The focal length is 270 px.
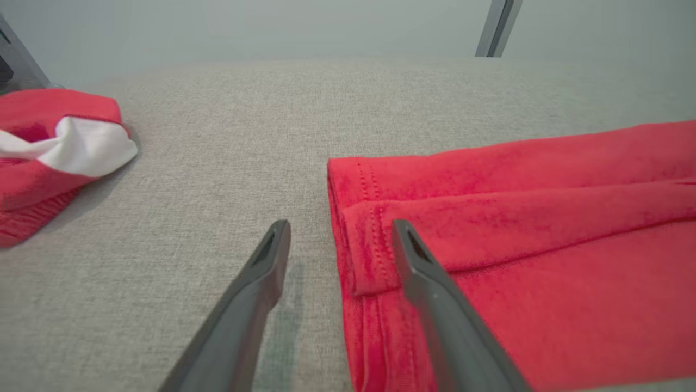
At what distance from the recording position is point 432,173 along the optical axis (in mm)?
133

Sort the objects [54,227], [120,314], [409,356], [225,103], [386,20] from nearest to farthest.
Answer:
[409,356]
[120,314]
[54,227]
[225,103]
[386,20]

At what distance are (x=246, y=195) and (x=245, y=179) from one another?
0.53 inches

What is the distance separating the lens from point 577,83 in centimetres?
24.7

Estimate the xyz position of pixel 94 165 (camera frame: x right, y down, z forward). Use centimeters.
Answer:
(-14.5, -2.4, 14.6)

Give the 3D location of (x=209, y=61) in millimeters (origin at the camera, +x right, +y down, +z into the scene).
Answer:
(-293, -308, 547)

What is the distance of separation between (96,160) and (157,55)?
0.550 meters

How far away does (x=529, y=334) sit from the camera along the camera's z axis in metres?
0.096

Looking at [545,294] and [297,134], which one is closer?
[545,294]

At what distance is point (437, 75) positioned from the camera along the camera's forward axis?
25.3 centimetres

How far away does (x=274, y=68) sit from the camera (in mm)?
282

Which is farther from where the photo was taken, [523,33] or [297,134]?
[523,33]

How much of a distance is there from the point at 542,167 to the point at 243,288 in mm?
153

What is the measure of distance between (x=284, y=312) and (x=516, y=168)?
0.447 ft

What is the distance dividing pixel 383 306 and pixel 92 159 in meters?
0.177

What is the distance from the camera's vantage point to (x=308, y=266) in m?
0.124

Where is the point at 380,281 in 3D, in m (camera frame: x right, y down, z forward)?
(0.012, 0.028, 0.101)

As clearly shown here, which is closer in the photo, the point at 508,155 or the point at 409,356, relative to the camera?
the point at 409,356

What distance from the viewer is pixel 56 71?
0.552 meters

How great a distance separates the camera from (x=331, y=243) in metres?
0.131

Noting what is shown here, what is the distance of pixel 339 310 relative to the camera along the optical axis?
112mm

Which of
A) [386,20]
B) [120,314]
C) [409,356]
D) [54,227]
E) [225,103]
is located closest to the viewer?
[409,356]

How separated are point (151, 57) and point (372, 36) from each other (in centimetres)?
46.2
